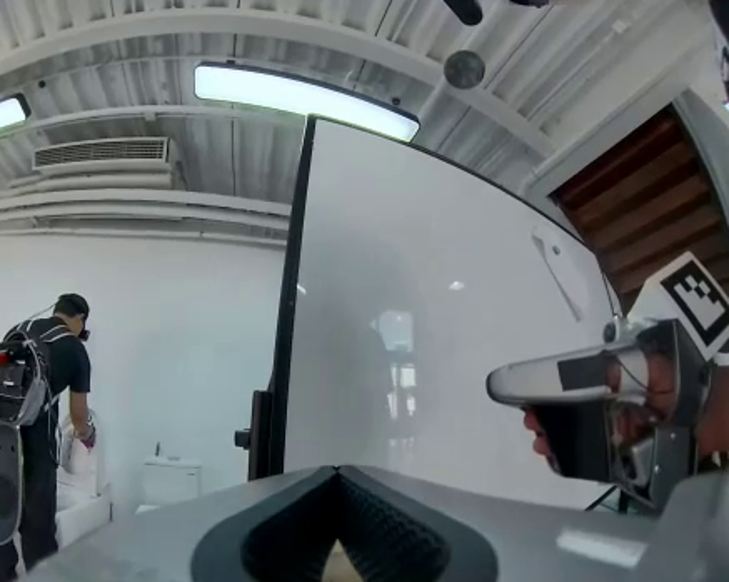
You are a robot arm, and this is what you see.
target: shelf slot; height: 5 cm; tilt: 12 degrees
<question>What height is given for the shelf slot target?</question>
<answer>The height given is 5 cm.</answer>
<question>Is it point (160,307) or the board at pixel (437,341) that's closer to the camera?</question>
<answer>the board at pixel (437,341)</answer>
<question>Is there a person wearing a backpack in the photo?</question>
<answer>Yes, a person on the left is wearing a backpack.</answer>
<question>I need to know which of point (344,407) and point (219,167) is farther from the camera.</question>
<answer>point (219,167)</answer>
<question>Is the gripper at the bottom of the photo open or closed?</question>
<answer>The gripper looks closed, with its two fingers meeting at the tip.</answer>
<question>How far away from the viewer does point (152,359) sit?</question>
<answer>148.6 cm</answer>
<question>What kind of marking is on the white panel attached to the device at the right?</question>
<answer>It has a black and white square marker pattern on it.</answer>
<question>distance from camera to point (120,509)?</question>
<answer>87.5 cm</answer>
